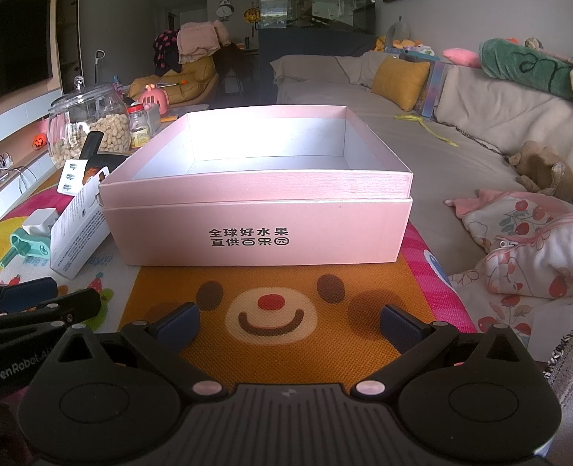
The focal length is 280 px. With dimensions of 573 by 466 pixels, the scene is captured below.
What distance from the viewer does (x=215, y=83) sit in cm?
188.8

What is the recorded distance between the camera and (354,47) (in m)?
1.86

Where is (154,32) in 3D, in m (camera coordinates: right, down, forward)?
(-2.306, -3.523, 3.484)

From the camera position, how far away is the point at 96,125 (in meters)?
0.60

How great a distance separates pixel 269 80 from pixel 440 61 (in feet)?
4.68

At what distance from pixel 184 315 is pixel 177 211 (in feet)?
0.24

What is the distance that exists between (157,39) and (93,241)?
9.207ft

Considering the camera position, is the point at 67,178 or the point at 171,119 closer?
the point at 67,178

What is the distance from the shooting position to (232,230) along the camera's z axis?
0.545 feet

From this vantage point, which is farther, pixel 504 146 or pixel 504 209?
pixel 504 146

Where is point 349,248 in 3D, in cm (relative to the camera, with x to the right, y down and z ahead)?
(4.1, 1.0, 17.6)

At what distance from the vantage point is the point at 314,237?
0.559ft

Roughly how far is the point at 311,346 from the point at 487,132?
38.76 inches

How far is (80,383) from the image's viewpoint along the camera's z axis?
0.147 feet

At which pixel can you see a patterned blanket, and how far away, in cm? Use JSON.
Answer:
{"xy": [527, 250], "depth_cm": 19.5}

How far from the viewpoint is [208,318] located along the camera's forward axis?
0.15m

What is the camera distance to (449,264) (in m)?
0.29

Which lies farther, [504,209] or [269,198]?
[504,209]
